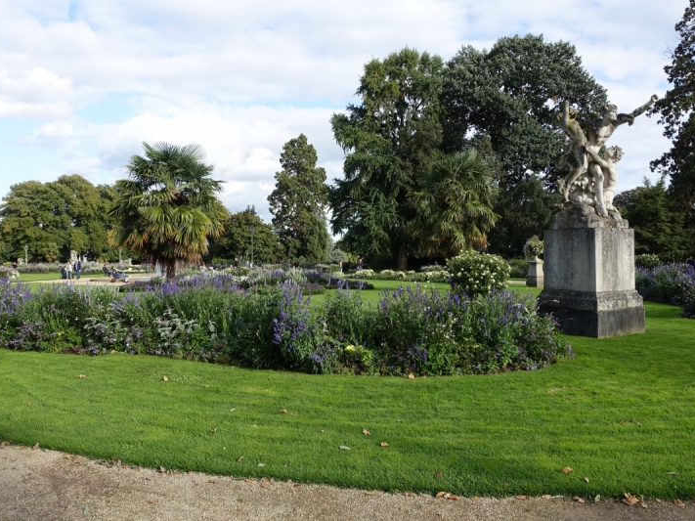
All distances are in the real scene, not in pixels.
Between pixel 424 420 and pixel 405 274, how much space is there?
1045 inches

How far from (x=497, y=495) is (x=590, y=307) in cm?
628

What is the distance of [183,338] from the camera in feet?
25.9

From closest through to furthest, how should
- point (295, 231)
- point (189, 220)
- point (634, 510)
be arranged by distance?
point (634, 510), point (189, 220), point (295, 231)

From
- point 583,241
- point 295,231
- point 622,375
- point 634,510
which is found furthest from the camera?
point 295,231

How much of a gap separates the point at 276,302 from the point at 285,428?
299 centimetres

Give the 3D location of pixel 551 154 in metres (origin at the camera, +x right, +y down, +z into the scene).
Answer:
(13.65, -7.05, 35.62)

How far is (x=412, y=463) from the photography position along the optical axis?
12.7 feet

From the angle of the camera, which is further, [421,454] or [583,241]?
[583,241]

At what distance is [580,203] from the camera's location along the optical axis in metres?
9.36

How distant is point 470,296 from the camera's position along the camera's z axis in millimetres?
11189

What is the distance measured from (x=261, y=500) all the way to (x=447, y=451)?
147 centimetres

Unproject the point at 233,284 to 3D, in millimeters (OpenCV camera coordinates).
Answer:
(-2217, 474, 10418)

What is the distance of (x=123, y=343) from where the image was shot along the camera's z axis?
26.8 feet

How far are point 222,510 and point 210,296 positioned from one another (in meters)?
5.43

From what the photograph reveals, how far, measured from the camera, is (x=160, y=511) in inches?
130

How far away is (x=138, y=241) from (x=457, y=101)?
28.2 m

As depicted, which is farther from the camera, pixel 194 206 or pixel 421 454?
pixel 194 206

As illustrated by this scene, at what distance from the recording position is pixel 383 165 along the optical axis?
35.1 metres

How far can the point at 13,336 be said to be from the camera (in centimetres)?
889

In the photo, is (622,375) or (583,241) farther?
(583,241)

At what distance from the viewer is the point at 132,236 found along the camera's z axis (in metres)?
15.2

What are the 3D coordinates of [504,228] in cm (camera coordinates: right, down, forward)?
(1085, -222, 3678)
